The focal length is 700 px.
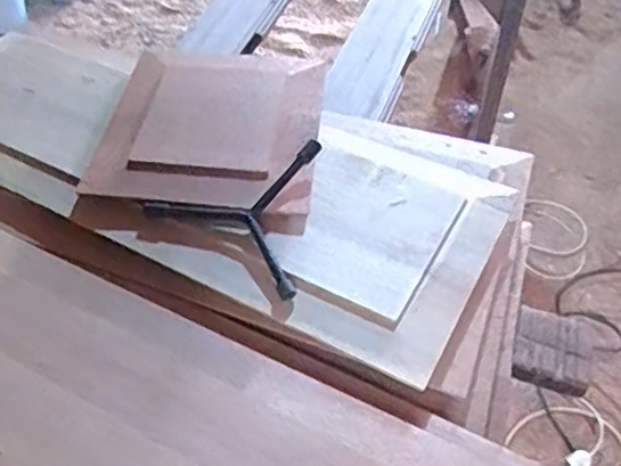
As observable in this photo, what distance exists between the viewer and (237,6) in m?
1.039

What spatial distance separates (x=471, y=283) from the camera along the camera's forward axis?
1.895ft

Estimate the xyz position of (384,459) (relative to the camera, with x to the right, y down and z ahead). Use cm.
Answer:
(4.9, 15.1, 47.4)

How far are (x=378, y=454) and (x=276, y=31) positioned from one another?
1.850m

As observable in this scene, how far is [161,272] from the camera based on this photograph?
586 mm

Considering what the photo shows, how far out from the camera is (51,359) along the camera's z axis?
500 millimetres

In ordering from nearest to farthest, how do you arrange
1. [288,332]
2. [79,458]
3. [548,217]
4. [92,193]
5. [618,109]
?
1. [79,458]
2. [288,332]
3. [92,193]
4. [548,217]
5. [618,109]

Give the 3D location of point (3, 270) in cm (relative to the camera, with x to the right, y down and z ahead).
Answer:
(-25.5, 3.2, 56.0)

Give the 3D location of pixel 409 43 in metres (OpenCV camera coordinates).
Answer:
(0.139, -0.269, 0.998)

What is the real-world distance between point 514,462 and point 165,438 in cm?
24.2

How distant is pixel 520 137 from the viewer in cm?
196.4

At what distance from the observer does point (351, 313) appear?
0.545m

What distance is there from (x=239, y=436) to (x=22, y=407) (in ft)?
0.513

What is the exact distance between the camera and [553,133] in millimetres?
2002

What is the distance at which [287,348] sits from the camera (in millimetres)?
546

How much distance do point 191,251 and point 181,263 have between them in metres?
0.014

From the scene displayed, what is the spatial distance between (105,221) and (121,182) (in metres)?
0.038

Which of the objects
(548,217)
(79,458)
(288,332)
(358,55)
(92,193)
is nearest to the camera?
(79,458)

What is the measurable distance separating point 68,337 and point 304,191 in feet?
0.765

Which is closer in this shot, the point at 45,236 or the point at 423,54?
the point at 45,236

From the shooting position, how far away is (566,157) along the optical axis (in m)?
1.955

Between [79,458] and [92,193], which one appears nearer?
[79,458]

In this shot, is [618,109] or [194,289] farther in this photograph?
[618,109]
